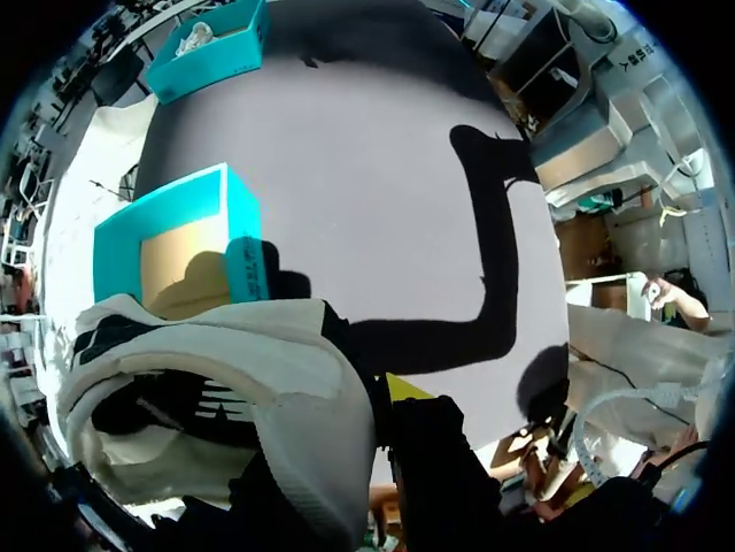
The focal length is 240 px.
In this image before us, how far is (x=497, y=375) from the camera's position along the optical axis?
41.9 centimetres

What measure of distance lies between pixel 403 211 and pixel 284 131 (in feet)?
0.930

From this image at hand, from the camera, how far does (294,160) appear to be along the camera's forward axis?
0.392 m

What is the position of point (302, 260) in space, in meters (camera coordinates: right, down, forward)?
(-0.102, -0.035, 0.385)

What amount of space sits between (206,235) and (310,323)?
37.3 cm

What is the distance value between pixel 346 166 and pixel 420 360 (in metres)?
0.369

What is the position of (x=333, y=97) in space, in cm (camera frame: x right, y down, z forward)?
(-6.8, -39.5, 40.8)

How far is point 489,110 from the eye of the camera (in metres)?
0.456

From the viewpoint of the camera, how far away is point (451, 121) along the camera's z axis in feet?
1.434

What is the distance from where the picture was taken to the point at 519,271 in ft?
1.427

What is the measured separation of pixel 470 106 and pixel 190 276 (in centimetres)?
72.2

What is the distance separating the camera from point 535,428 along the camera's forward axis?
4.138 ft

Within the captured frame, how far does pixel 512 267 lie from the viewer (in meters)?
0.433

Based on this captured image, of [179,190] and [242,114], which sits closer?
[179,190]

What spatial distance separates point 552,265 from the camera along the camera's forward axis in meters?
0.450

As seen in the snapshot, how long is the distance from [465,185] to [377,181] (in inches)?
7.11

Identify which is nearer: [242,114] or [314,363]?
[314,363]

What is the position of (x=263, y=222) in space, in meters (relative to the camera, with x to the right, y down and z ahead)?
(-0.173, -0.101, 0.380)

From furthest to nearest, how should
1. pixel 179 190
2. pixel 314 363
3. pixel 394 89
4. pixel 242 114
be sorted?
pixel 394 89
pixel 242 114
pixel 179 190
pixel 314 363

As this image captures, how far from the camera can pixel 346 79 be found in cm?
41.5

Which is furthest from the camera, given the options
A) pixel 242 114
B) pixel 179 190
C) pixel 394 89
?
pixel 394 89

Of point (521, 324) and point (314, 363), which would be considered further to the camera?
point (521, 324)

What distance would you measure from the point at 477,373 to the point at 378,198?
376 mm
